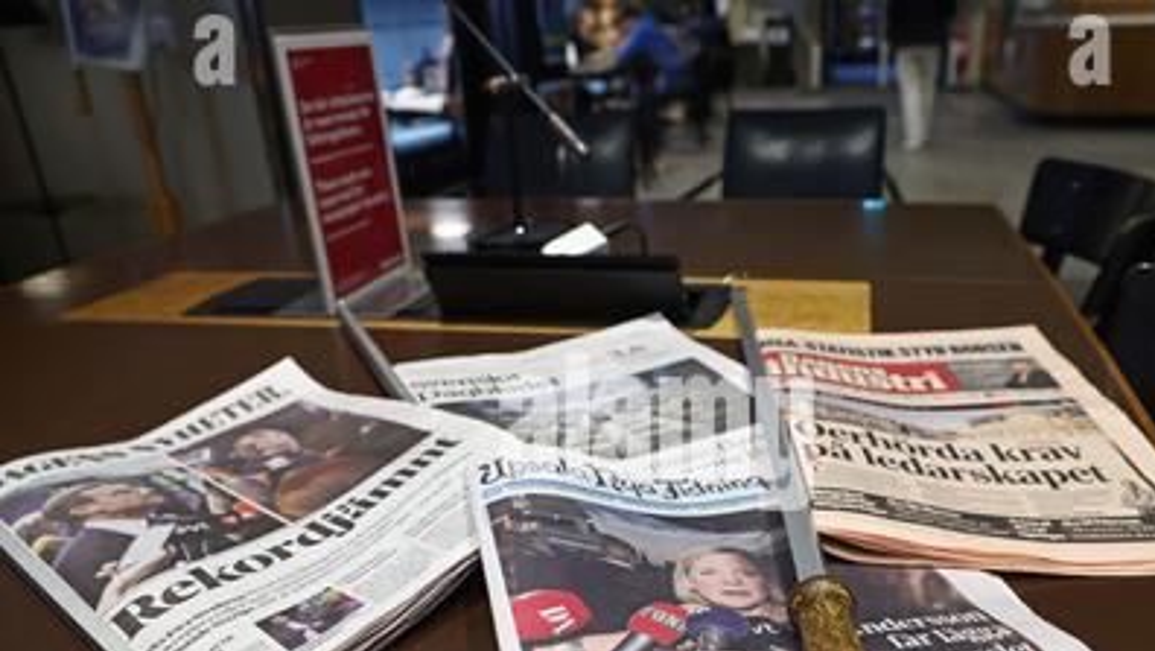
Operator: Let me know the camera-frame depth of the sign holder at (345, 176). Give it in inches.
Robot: 46.4
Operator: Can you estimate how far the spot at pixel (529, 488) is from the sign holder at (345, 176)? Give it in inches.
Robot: 24.9
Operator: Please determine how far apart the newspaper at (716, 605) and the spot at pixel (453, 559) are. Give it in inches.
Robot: 5.7
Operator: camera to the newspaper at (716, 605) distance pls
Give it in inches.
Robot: 23.5
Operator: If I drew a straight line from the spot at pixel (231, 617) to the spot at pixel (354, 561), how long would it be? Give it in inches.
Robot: 2.8
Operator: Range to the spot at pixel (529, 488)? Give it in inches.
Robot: 26.3
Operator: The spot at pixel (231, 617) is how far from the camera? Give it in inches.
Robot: 23.9
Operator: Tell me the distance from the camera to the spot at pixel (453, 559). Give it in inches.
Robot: 25.3
